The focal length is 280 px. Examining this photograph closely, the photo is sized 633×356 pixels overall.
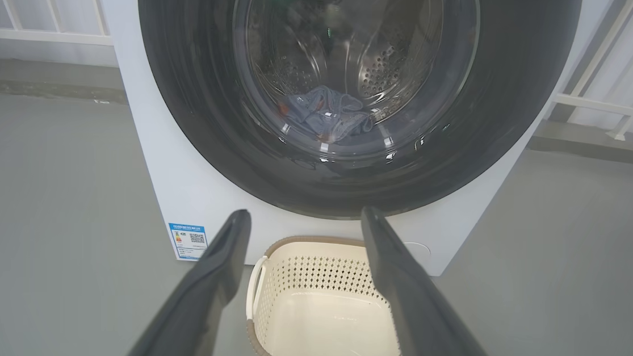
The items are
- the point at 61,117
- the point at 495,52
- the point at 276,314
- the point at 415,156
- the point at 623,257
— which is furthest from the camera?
the point at 61,117

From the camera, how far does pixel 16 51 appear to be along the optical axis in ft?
3.536

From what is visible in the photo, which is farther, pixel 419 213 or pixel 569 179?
pixel 569 179

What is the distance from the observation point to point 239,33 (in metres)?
0.323

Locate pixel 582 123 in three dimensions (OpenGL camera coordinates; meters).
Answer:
(1.255, 0.257, -1.270)

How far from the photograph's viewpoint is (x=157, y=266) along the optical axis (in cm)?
58.1

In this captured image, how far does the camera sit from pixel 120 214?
0.677 meters

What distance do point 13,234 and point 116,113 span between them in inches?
23.94

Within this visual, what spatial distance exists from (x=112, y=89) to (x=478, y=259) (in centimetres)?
135.4

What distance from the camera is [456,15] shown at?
303 millimetres

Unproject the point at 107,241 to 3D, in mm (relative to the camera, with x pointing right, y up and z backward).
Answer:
(-470, -144, -613)

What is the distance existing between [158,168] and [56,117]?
37.20 inches

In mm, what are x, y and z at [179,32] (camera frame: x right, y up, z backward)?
(-151, 161, -295)

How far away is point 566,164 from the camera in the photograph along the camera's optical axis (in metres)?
1.112

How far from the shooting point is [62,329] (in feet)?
1.522

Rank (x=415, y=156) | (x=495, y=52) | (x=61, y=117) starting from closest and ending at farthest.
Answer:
(x=495, y=52) → (x=415, y=156) → (x=61, y=117)

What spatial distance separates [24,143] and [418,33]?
1.195 metres

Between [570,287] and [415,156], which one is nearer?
[415,156]

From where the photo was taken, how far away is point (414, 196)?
1.335ft

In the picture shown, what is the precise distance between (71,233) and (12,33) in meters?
0.998

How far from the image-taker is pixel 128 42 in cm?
32.8

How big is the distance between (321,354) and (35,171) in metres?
0.919

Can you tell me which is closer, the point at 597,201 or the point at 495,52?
the point at 495,52
